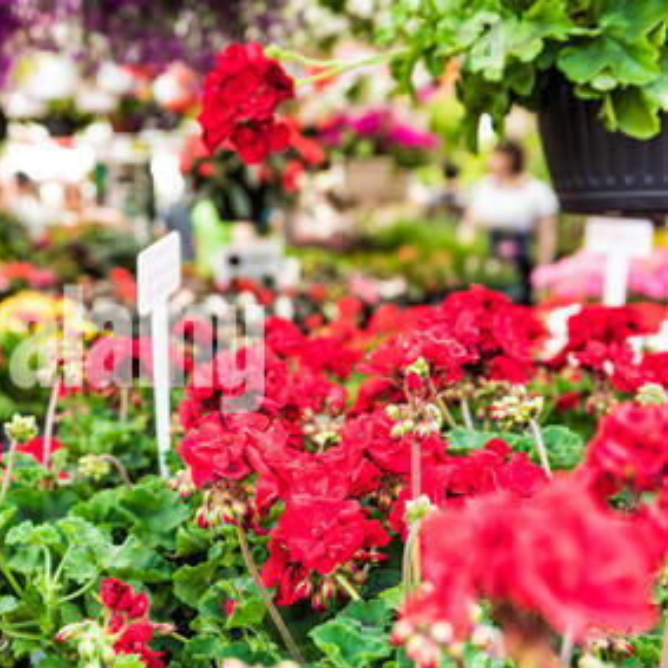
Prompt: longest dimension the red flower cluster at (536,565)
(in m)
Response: 0.104 m

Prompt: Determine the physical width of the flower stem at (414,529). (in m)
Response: 0.004 m

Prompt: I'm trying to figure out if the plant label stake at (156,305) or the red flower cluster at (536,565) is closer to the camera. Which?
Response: The red flower cluster

